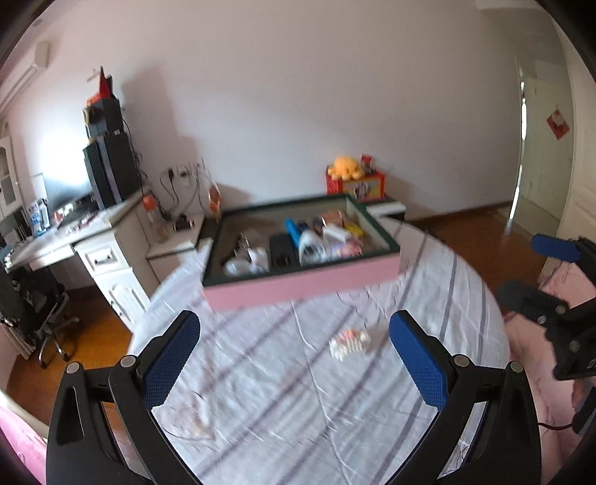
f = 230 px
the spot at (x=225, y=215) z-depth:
0.5 metres
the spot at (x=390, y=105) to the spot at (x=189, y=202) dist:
1.5 metres
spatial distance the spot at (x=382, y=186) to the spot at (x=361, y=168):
0.2 metres
